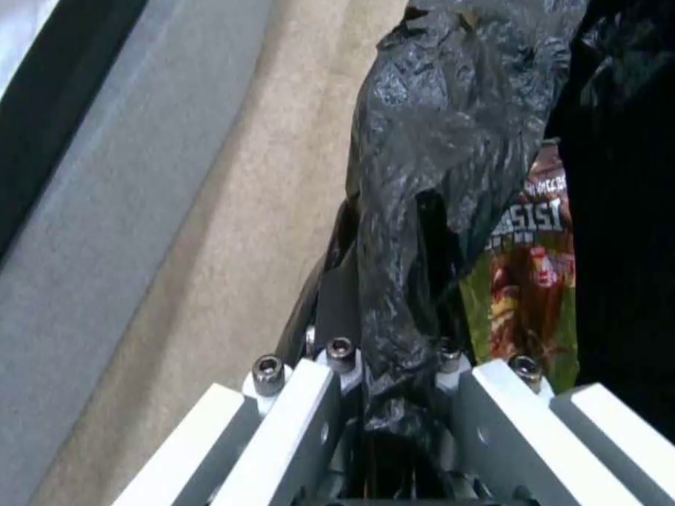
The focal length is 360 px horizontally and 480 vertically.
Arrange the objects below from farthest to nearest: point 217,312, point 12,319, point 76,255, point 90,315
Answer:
1. point 217,312
2. point 90,315
3. point 76,255
4. point 12,319

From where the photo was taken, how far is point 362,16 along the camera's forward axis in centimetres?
64.5

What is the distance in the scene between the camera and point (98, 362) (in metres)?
0.428

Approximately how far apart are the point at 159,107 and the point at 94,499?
33.3cm

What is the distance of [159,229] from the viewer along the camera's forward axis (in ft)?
1.523

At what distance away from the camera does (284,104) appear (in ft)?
1.905

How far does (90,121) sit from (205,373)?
236mm

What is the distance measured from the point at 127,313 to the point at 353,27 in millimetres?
494

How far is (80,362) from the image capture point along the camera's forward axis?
0.402m

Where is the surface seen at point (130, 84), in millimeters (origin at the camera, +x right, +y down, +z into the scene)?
(-205, -125, 357)

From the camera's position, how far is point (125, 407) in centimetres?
42.9

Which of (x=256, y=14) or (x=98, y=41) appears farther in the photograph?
(x=256, y=14)

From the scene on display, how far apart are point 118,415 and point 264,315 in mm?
191

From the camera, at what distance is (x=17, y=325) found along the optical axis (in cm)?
31.5

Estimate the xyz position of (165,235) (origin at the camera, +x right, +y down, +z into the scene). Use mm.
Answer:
(-227, -17, 479)

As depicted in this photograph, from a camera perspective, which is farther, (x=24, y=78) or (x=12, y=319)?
(x=12, y=319)

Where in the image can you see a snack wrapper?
[534, 284]

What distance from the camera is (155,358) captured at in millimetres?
448
